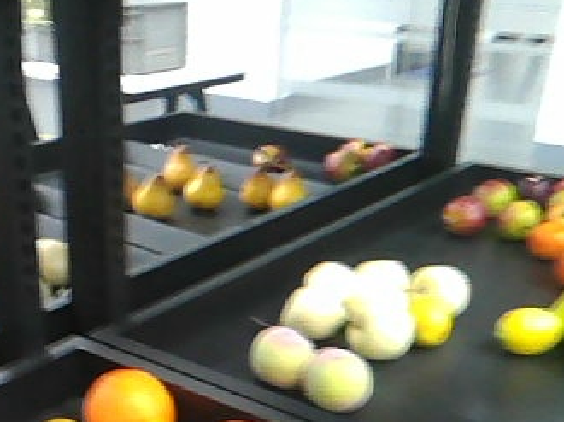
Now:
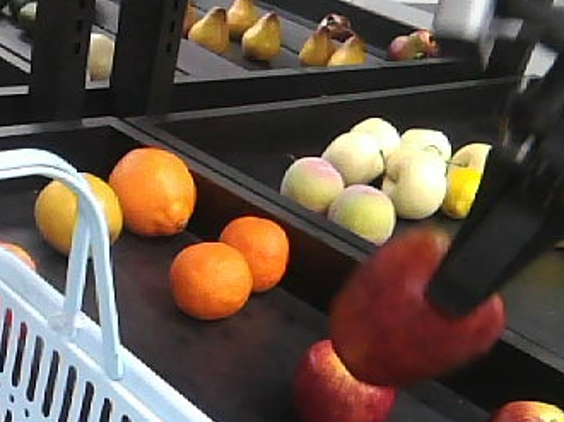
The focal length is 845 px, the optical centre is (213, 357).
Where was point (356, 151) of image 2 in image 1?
[315, 307]
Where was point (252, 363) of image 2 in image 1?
out of view
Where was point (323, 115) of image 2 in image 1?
[276, 268]
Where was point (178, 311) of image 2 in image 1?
out of view
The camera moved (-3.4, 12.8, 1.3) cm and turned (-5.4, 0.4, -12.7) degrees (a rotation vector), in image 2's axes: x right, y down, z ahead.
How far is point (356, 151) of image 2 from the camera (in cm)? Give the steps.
Match in image 1: (315, 307)
Lens distortion: small
Corrected for the turn = (315, 307) rotated by (5.4, -0.4, 12.7) degrees = (327, 250)
Shift in y = 250 - 151 = 99 px
Pixels from centre = 250 - 357 = -107 px
Depth = (focal length · move down - pixels from centre · move ahead) / shift = (845 · 12.8 - (-107) · 1.3) / 99 = (10816 - (-139.1)) / 99 = 10955.1 / 99 = 110.7 cm
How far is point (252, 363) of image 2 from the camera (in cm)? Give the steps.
Match in image 1: out of view, so can't triangulate
Estimated depth ≈ 74.0 cm
